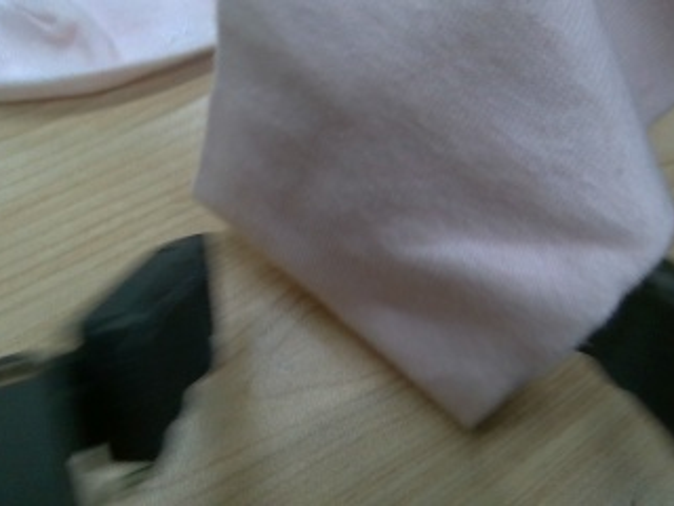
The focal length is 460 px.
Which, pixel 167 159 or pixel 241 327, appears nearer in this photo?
pixel 241 327

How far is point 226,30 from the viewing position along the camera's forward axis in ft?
0.312

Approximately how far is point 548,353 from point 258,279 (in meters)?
0.073

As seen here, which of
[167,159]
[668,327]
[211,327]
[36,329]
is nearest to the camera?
[668,327]

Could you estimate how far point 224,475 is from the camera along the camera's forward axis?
9.8 centimetres

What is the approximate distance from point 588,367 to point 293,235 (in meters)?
0.079

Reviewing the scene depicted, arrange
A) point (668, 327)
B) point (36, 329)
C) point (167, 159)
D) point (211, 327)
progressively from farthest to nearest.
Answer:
point (167, 159) → point (36, 329) → point (211, 327) → point (668, 327)

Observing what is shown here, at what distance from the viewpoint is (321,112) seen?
80 millimetres

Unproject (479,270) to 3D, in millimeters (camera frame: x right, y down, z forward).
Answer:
(24, 3, 76)

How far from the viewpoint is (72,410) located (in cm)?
6.3

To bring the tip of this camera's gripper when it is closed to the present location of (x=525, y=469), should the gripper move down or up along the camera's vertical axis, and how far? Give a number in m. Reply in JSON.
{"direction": "down", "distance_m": 0.040}

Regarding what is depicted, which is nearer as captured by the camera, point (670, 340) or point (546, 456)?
point (670, 340)

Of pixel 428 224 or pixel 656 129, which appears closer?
pixel 428 224

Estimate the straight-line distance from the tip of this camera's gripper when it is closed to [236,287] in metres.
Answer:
0.040

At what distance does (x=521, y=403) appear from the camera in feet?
0.347

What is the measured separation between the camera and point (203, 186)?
11.5 centimetres

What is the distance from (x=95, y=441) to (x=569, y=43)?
9.0 centimetres

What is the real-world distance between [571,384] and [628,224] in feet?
0.190

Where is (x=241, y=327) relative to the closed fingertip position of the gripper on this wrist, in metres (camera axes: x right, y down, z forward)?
(-0.037, 0.011, 0.001)

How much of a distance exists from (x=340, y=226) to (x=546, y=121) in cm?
4.0

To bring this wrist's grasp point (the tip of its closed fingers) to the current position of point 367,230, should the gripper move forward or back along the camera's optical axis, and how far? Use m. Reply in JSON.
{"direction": "back", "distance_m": 0.028}

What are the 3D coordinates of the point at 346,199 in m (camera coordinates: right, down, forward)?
(0.002, -0.010, 0.085)

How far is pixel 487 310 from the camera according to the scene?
86 mm

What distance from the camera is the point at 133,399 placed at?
0.214 ft

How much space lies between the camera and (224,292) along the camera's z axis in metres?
0.119

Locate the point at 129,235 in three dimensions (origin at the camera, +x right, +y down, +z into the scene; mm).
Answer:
(-57, -5, 127)

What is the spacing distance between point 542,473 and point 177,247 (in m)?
0.091
